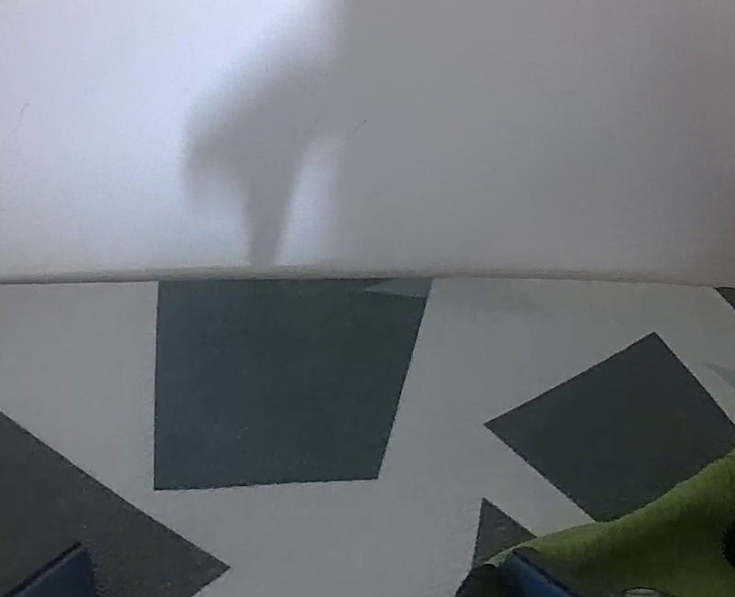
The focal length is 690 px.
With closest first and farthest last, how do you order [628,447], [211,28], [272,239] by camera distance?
[628,447]
[211,28]
[272,239]

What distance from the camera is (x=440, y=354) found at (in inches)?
9.39

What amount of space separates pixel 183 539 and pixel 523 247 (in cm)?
20.8

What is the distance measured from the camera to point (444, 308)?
0.27 m

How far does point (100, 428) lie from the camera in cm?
18.6

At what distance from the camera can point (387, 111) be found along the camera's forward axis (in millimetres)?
265

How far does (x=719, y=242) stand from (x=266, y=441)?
10.52 inches

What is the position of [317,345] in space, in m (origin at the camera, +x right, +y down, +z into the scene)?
(-0.017, 0.016, 0.235)

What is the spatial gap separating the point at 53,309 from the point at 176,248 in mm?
58

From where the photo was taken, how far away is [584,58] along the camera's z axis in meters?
0.27

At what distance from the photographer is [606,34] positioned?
0.27 metres

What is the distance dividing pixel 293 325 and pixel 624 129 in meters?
0.17

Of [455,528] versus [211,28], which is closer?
[455,528]

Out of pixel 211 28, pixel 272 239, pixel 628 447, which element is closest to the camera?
pixel 628 447

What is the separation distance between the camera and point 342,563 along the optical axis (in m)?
0.15

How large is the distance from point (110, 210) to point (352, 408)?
13.1cm

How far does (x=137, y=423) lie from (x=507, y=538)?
11.0 centimetres

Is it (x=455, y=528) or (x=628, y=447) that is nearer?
(x=455, y=528)

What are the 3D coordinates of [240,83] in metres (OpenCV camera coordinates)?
(-0.046, -0.083, 0.248)

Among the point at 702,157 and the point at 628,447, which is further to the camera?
the point at 702,157

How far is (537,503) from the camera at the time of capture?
180 millimetres

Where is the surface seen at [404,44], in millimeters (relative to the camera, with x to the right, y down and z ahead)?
(16, -99, 254)

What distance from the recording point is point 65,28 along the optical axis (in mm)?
222
